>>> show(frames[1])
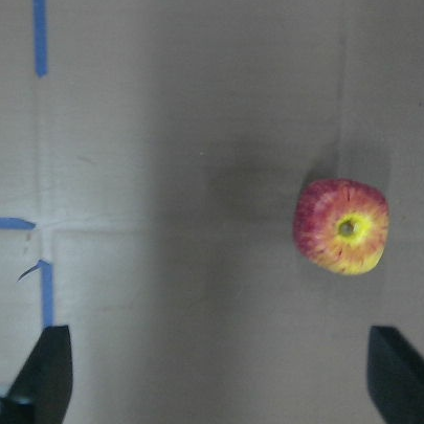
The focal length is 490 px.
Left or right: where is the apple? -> right
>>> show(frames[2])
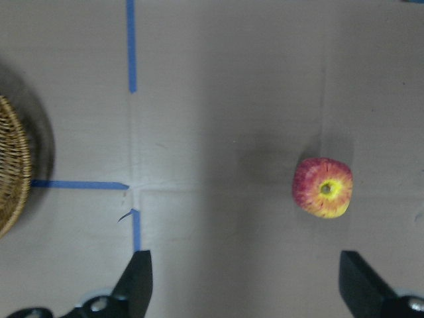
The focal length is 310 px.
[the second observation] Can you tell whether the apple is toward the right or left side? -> right
